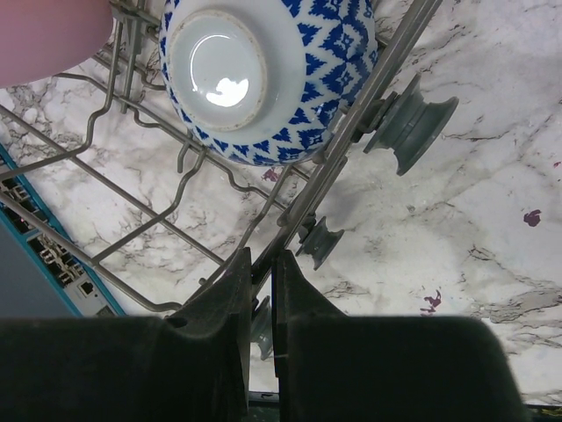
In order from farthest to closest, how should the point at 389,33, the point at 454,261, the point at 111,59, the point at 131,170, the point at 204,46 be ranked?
the point at 131,170
the point at 111,59
the point at 454,261
the point at 389,33
the point at 204,46

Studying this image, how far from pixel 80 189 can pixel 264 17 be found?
0.27 meters

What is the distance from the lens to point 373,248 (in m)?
0.23

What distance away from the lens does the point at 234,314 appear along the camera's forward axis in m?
0.08

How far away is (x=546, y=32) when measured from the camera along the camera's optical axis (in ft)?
0.48

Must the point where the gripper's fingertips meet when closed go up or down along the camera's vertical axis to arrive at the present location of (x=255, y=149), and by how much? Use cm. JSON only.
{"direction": "up", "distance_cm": 5.0}

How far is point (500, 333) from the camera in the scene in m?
0.22

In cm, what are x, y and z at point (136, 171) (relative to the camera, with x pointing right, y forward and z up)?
(-12.1, 28.3, 3.4)

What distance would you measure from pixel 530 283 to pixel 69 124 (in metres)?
0.36

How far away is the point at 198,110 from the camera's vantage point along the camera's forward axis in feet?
0.50

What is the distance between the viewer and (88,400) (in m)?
0.03

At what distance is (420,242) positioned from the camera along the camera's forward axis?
0.21 meters

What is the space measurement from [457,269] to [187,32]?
194mm

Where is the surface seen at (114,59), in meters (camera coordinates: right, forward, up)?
(-0.116, 0.233, 0.105)

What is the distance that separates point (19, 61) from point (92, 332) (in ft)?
0.55

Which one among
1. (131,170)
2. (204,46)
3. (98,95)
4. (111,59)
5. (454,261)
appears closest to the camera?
(204,46)

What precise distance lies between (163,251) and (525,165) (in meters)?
0.28

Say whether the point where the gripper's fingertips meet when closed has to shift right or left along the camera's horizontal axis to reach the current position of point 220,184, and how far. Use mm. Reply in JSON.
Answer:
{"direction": "left", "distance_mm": 40}

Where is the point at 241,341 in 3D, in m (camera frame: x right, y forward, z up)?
(-0.010, 0.084, -0.031)

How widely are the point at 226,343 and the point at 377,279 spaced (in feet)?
0.62

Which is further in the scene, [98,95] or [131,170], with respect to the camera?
[131,170]

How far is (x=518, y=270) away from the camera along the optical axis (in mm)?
195

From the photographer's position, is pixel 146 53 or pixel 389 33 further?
pixel 146 53

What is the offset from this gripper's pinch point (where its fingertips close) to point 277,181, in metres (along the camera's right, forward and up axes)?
(0.002, 0.081, 0.041)

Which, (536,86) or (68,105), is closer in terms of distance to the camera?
(536,86)

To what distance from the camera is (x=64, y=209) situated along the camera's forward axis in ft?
1.15

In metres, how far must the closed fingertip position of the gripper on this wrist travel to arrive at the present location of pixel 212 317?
0.07
